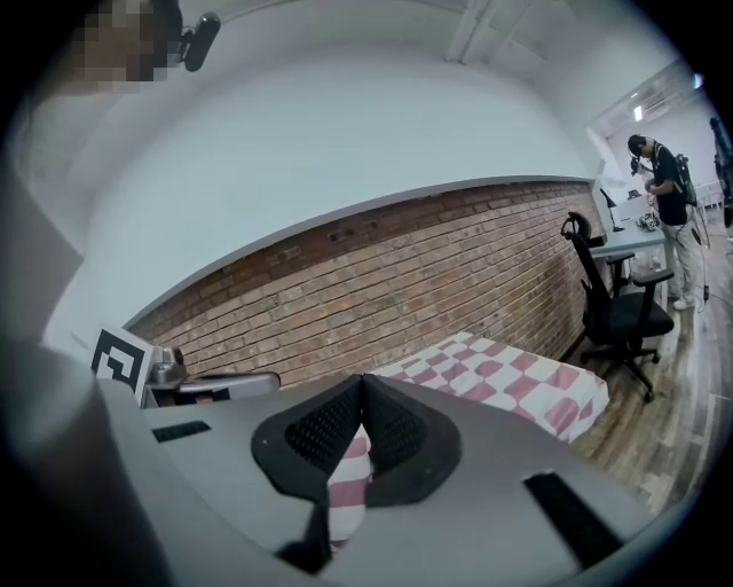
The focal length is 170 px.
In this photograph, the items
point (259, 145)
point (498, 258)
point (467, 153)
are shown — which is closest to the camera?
point (259, 145)

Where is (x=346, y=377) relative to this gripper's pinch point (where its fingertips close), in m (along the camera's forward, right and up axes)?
(-0.007, -0.006, 0.000)

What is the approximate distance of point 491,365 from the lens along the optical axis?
17.43 inches

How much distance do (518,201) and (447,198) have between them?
0.579 metres

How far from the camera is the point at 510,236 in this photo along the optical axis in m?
0.823

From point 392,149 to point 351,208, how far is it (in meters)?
0.345

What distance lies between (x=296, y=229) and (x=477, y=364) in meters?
0.814

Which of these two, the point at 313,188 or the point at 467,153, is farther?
the point at 467,153

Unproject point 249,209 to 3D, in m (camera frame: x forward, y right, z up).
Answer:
(0.580, -0.474, 0.327)

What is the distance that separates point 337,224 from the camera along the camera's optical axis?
0.744 metres

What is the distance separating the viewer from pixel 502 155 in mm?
693

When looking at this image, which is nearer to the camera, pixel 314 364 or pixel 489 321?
pixel 314 364

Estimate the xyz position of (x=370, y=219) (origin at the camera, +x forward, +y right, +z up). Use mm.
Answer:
(757, 14, 325)

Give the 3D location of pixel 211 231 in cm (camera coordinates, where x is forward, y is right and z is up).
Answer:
(56.3, -65.7, 25.2)

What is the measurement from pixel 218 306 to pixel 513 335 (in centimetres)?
157.0

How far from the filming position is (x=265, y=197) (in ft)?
1.923

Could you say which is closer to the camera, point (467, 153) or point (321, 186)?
point (321, 186)

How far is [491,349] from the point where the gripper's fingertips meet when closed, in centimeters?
62.8

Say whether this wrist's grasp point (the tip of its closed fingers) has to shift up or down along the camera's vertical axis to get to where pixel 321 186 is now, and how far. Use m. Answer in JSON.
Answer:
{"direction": "up", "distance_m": 0.460}

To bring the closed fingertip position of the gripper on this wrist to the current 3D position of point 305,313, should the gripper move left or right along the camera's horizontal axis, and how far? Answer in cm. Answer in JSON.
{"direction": "left", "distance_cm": 26.2}

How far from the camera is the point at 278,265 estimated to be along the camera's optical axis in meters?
0.718

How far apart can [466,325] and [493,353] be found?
0.967 feet

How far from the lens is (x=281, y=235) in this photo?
63.3cm

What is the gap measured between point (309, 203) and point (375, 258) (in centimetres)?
35.0

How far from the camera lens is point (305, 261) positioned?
72.8 cm

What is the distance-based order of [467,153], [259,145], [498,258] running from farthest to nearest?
[498,258] → [467,153] → [259,145]

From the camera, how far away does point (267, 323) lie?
2.316 ft
